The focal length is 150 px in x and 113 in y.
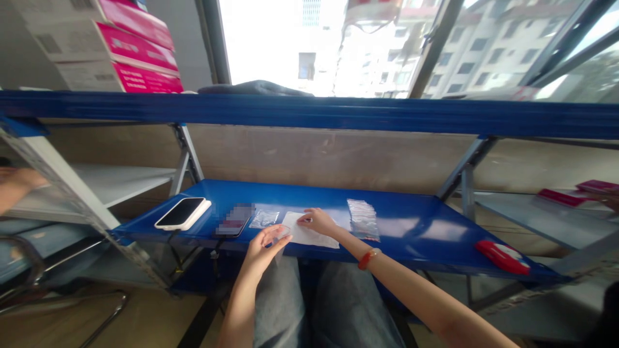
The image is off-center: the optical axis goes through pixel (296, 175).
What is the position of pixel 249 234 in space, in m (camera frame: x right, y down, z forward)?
(-0.130, 0.220, 0.431)

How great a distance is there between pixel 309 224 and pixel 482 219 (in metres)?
1.877

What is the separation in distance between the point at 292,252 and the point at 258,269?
19.0cm

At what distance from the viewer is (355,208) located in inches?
21.09

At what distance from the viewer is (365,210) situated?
52.2 cm

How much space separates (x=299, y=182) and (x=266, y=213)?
757mm

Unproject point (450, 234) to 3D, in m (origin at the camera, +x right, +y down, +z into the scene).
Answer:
(0.673, 0.341, 0.671)

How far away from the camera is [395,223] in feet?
2.273

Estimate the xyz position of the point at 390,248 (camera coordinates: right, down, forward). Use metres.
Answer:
(0.437, 0.447, 0.709)

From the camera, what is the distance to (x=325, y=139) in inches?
38.73

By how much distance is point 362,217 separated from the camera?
48.7 cm

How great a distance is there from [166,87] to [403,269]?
590 mm

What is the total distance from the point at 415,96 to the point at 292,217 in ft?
2.771

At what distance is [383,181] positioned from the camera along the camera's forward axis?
111.4 cm

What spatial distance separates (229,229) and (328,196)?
1.365 feet

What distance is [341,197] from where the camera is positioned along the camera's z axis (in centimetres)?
67.2

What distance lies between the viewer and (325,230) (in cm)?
38.3

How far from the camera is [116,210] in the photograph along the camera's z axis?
4.247 feet
